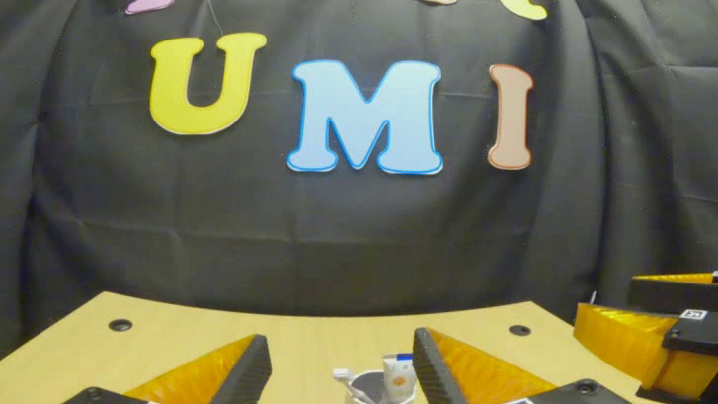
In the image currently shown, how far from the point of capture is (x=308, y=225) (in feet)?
2.259

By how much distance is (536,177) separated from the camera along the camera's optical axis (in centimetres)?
68.0

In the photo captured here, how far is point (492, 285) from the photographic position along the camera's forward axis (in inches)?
27.95

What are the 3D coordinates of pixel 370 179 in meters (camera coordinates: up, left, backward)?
(0.057, -0.026, -0.696)

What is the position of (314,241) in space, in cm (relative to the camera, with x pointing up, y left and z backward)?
(-10.0, 9.8, -69.1)

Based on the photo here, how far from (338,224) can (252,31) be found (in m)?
0.573

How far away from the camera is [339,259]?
69.7 cm

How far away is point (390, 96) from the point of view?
0.676 metres

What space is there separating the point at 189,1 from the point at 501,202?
1009 millimetres

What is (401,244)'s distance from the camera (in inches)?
27.97

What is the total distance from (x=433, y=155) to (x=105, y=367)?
831 mm

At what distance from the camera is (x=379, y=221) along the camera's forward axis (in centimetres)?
70.2

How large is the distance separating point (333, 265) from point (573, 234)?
62.5cm

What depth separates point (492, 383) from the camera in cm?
8.5

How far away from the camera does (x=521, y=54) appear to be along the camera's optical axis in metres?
0.672

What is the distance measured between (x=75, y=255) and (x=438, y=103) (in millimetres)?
1081

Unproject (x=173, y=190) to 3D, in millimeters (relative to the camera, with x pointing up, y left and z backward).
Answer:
(32, 435, -652)

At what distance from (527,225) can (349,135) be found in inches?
19.26
